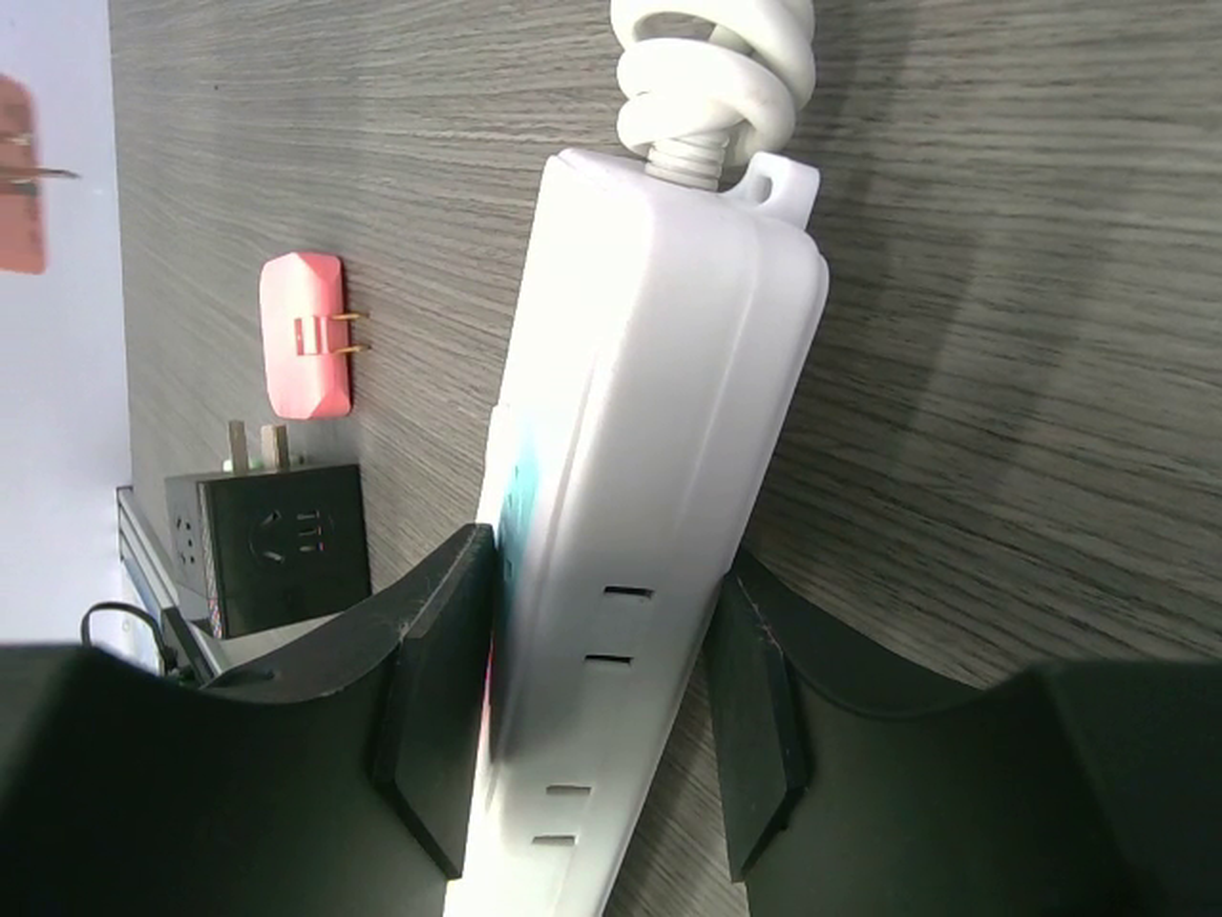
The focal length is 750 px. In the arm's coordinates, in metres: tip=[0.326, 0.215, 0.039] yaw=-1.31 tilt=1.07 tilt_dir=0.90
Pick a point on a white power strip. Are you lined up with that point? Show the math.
White power strip: pixel (673, 300)
Going straight down, the gripper lands at: (693, 530)
Offset right in the image ≈ 0.046 m (measured in the arm's xy plane; from this camera angle, the point appears left of the landing spot)
Offset up in the image ≈ 0.043 m
Image right, in the arm's axes = (cos(yaw), sin(yaw)) = (cos(-1.31), sin(-1.31)) = (0.258, -0.966)
Image up, in the arm's axes = (-sin(yaw), cos(yaw)) = (0.966, 0.258)
Move = offset right × image right + offset up × image up = 0.046 × (0.258, -0.966) + 0.043 × (0.966, 0.258) = (0.053, -0.033) m
New position = tip + move = (0.326, 0.215) + (0.053, -0.033) = (0.379, 0.182) m
Length of the move = √(0.053² + (-0.033)²) = 0.062 m
Lined up (within 0.02 m)? 0.062 ≥ 0.02, so no
